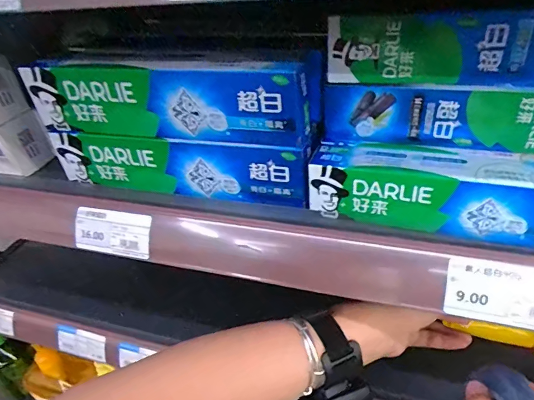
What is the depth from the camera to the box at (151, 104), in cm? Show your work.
Opposite edges: (30, 98), (321, 98)
True size across the view ≈ 23.4 cm
Size in the image = 321 - 30 = 291 px
Focal length ≈ 390 px
Depth = focal length * true size / size in the image = 390 * 23.4 / 291 = 31.4 cm
